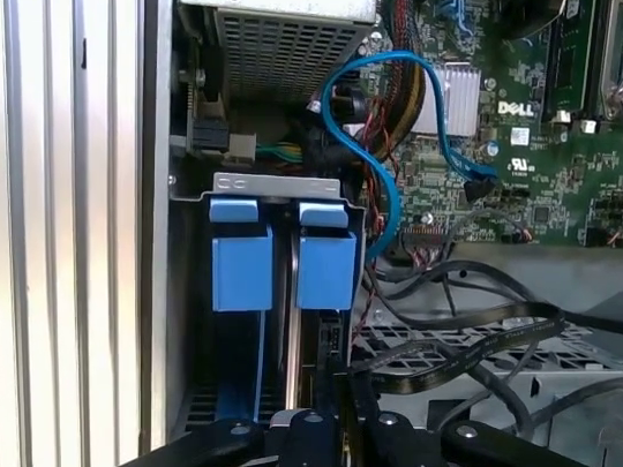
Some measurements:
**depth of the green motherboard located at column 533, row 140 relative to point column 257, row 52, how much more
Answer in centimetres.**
13.5

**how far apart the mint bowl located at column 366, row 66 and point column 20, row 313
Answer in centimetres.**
Not found

